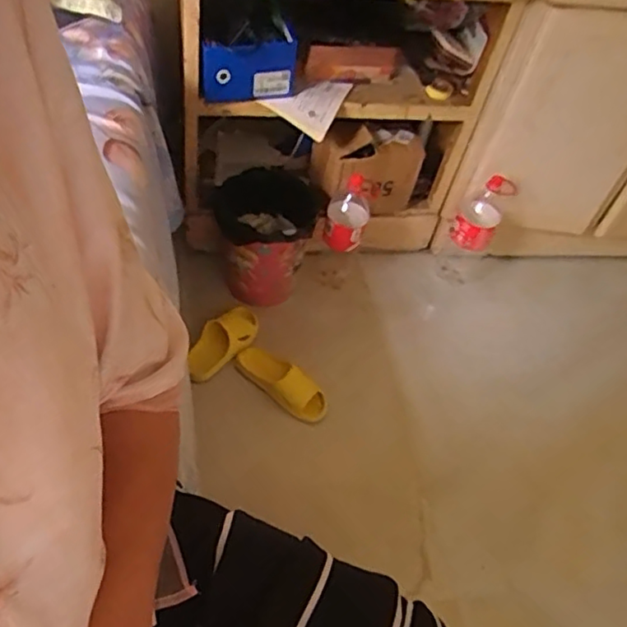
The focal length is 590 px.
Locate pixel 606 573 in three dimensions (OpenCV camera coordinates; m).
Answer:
(0.614, 0.552, 1.237)

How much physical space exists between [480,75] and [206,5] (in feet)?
2.083

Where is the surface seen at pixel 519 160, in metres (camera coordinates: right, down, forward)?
(0.479, -0.345, 1.538)

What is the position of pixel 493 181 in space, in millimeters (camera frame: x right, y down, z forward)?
(425, -302, 1548)

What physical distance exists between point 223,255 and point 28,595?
1.374m

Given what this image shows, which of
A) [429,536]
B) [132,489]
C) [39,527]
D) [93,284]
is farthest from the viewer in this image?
[429,536]

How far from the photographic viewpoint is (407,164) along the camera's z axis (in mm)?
1608

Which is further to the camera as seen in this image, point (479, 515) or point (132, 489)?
point (479, 515)

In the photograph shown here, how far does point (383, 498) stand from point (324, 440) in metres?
0.203

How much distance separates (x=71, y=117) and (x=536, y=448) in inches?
56.65

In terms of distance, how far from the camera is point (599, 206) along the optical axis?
164.1 cm

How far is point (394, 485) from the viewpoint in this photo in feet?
4.323

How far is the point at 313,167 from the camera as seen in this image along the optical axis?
5.301 ft

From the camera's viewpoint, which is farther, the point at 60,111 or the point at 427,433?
the point at 427,433

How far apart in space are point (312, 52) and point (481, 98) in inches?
15.68

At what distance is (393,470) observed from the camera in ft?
4.421

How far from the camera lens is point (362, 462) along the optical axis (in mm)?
1370

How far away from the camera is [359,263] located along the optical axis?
5.565 ft

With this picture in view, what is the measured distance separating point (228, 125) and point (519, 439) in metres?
1.101

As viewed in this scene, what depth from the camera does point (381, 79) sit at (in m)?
1.525

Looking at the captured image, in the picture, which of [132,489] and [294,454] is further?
[294,454]

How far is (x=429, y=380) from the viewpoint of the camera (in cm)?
156.3

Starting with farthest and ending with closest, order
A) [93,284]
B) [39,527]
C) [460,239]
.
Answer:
[460,239]
[93,284]
[39,527]
